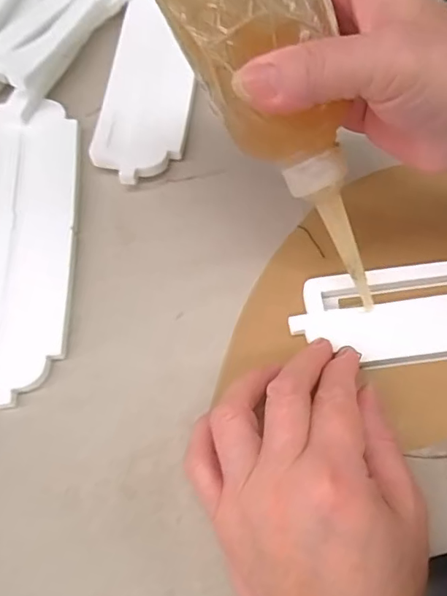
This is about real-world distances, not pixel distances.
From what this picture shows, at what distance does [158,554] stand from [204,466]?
0.054m

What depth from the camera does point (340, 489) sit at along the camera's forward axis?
184 mm

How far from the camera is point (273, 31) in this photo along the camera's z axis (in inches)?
8.29

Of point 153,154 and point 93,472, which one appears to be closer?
point 93,472

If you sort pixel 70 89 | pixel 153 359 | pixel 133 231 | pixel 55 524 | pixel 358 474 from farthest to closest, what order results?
pixel 70 89 > pixel 133 231 > pixel 153 359 > pixel 55 524 > pixel 358 474

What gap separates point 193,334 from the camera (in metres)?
0.279

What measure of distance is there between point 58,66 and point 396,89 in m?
0.235

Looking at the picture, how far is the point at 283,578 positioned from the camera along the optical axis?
7.54 inches

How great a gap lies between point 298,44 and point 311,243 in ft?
0.370

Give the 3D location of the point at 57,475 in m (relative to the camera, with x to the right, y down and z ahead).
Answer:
(-0.079, 0.086, 0.253)

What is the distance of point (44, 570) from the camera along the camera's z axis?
23.3 cm

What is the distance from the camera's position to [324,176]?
23.9 centimetres

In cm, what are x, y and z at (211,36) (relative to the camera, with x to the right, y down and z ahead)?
(-0.3, -9.9, 21.3)

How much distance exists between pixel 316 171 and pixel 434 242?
10.7cm

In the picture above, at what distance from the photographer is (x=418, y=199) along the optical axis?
299 millimetres

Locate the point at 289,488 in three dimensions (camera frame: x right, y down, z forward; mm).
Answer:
(26, 74, 192)

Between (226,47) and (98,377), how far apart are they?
16.3 cm

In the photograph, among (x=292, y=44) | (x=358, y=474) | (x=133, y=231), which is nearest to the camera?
(x=358, y=474)

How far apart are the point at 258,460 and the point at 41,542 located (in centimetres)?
11.3

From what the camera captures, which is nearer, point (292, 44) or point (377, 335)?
point (292, 44)

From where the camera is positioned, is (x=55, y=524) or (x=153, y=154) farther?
(x=153, y=154)

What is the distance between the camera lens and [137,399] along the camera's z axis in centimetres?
26.5

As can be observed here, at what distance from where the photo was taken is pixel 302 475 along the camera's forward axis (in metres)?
0.192
